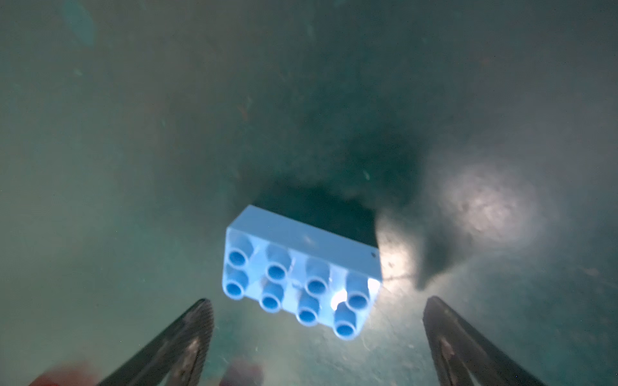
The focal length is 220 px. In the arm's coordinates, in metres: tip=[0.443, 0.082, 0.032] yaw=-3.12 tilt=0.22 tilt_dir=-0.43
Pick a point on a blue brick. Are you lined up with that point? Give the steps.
Blue brick: at (312, 274)
Spot straight below the gripper: (312, 314)
Gap right in the picture ≈ 0.002 m
Gap up in the picture ≈ 0.025 m
Picture right, in the arm's axes = (cos(yaw), sin(yaw)) = (cos(-3.12), sin(-3.12)) = (-1.000, -0.022)
Picture up, in the arm's axes = (-sin(yaw), cos(yaw)) = (0.022, -1.000)
Move = gap right × picture right + gap up × picture up = 0.002 × (-1.000, -0.022) + 0.025 × (0.022, -1.000) = (-0.001, -0.025) m
Target = tip + move = (0.443, 0.082) + (-0.001, -0.025) = (0.442, 0.057) m
Length of the move = √((-0.001)² + (-0.025)²) = 0.025 m
Lined up (within 0.02 m)? 0.025 ≥ 0.02, so no
